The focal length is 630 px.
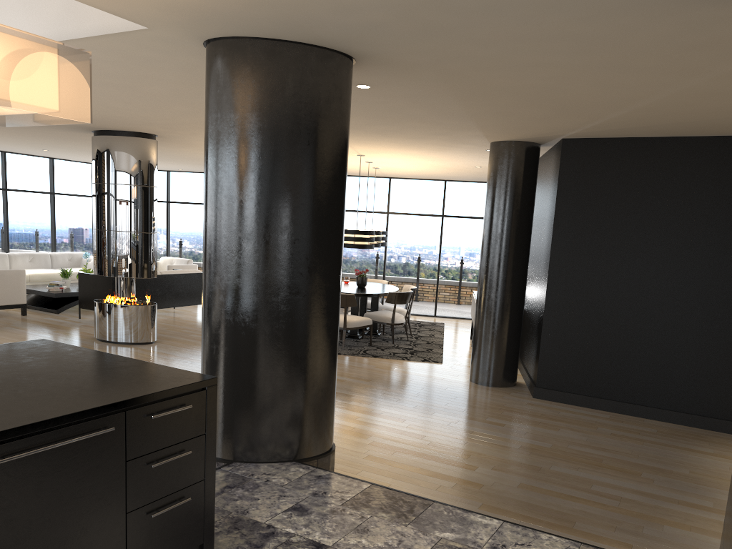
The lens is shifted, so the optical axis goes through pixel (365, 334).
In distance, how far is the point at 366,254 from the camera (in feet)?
42.4

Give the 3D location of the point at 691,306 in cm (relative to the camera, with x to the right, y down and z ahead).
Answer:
(311, -27, 602)

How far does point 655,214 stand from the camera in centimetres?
608

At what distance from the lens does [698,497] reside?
4404mm

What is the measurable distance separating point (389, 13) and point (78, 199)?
1221 cm

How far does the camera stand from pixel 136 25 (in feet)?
11.6

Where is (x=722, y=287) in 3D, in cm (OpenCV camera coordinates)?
(332, -45, 588)

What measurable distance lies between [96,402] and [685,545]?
11.0 ft

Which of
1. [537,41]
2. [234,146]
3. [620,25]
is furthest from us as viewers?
[234,146]

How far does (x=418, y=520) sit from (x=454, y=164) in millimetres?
7183

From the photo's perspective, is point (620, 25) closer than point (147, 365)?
No

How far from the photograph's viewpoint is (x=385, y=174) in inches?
469

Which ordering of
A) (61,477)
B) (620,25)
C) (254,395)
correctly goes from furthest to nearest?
1. (254,395)
2. (620,25)
3. (61,477)

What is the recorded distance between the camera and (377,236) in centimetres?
1074

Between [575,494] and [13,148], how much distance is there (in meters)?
11.2

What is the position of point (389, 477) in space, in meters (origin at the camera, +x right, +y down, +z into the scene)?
(0.17, 1.00, 4.45)

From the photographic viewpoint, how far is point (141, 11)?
10.5ft

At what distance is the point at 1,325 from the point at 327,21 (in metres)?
8.03

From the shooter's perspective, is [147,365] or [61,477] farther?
[147,365]

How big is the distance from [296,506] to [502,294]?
4365 millimetres

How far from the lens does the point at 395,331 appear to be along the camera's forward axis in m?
10.7

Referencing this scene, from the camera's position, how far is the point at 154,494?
242cm

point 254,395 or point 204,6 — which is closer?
point 204,6
